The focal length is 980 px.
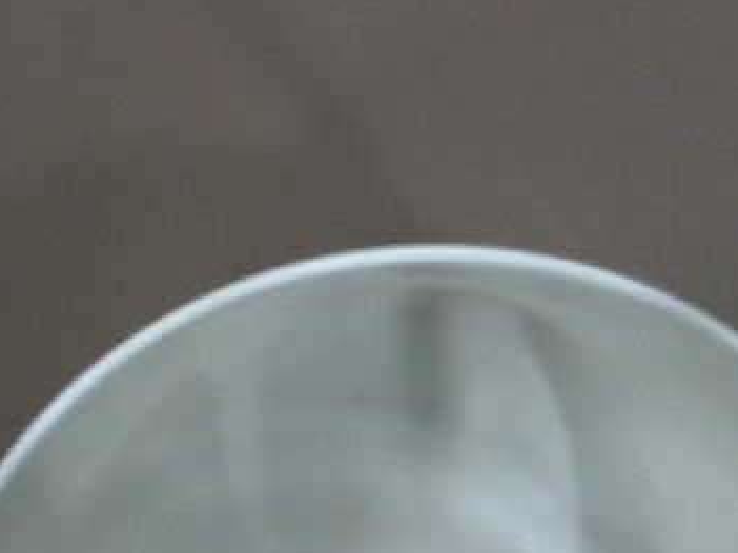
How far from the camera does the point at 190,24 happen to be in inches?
5.85

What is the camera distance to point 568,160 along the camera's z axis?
15.5cm

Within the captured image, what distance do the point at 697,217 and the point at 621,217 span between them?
12 mm

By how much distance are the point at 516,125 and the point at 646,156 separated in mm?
21

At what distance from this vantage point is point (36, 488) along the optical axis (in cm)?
12.2

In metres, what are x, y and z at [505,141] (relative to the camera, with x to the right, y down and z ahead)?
(0.021, -0.021, 0.154)

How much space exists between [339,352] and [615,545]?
0.05m

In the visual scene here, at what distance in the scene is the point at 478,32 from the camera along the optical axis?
0.15m

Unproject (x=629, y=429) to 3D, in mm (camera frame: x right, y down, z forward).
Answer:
(40, 24, 155)

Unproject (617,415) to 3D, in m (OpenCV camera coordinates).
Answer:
(0.038, 0.021, 0.155)

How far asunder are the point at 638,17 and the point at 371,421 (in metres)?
0.08

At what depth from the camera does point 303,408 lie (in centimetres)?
15.6

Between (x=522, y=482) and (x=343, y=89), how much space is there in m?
0.07

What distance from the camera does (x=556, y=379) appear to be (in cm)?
15.6

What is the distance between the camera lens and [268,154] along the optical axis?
152 millimetres

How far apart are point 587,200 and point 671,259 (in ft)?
0.06

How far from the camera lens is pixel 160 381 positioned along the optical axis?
0.469 ft

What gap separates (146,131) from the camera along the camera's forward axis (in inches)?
5.94
